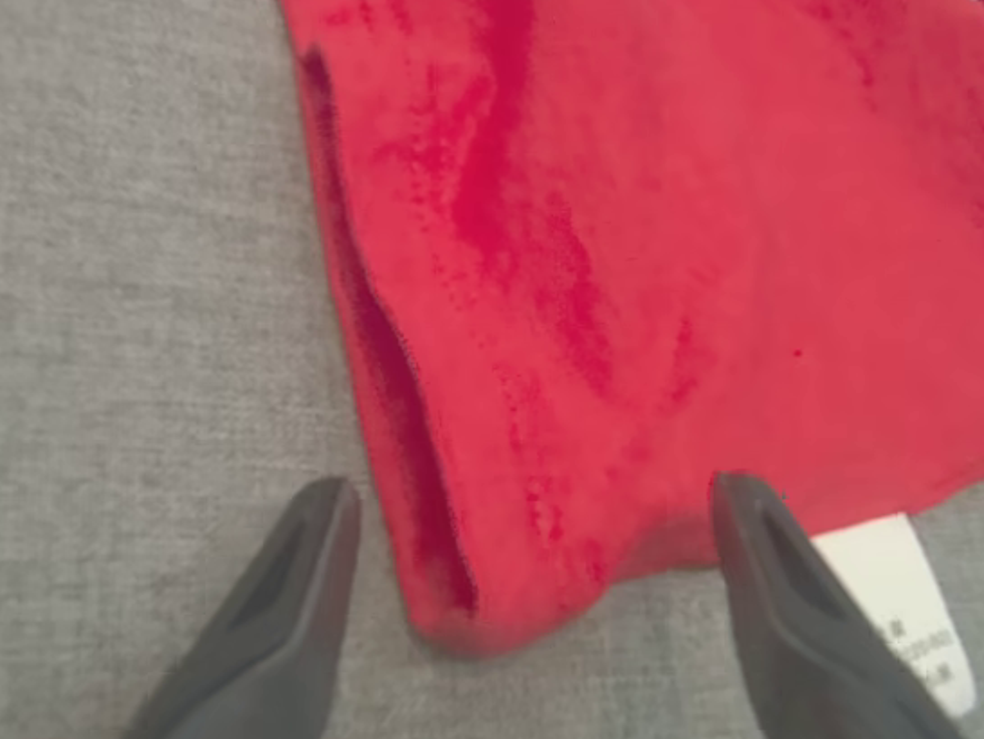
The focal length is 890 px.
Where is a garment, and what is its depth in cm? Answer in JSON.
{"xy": [779, 220], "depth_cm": 15.6}
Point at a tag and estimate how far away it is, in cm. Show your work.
Pixel: (876, 554)
Edges: (855, 524), (976, 690)
Size in the image = √((976 - 855)² + (690 - 524)²) = 205 px
True size ≈ 3.3 cm
Distance from the camera = focal length × true size / size in the image = 890 × 3.3 / 205 = 14.3 cm
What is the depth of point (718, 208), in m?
0.136
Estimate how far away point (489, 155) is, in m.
0.129
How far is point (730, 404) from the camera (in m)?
0.131
